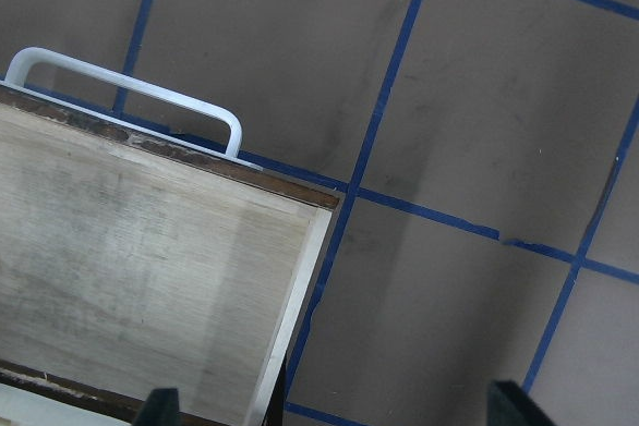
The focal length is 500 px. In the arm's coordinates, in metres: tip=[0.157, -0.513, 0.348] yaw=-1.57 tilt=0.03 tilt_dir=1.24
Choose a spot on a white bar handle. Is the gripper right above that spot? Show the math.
White bar handle: at (26, 57)
Going straight down, the gripper lands at: (314, 238)
Offset right in the picture: about -0.200 m
Offset up in the picture: about 0.150 m
Picture right, in the arm's axes = (cos(yaw), sin(yaw)) = (cos(-1.57), sin(-1.57)) = (0.001, -1.000)
Picture up, in the arm's axes = (-sin(yaw), cos(yaw)) = (1.000, 0.001)
Move = offset right * picture right + offset up * picture up = -0.200 * (0.001, -1.000) + 0.150 * (1.000, 0.001) = (0.150, 0.200) m
New position = tip + move = (0.157, -0.513) + (0.150, 0.200) = (0.307, -0.313) m
Length of the move = sqrt(0.150^2 + 0.200^2) = 0.250 m
Lined up (within 0.02 m)? 0.250 >= 0.02, so no
